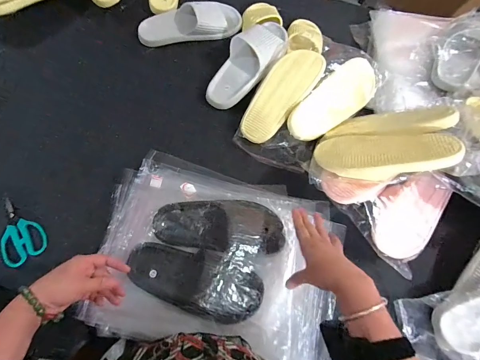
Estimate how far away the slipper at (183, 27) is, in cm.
80.8
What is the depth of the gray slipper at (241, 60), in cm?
76.0
